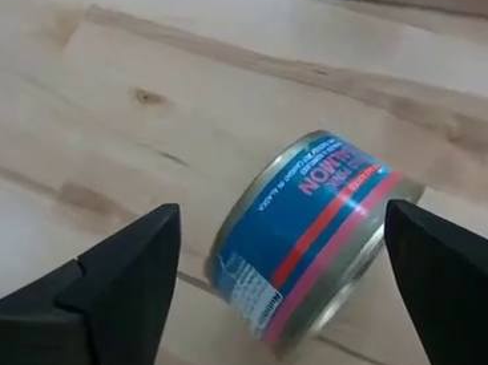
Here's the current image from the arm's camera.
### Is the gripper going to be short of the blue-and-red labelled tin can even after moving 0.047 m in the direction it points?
no

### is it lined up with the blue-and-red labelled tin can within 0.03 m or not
yes

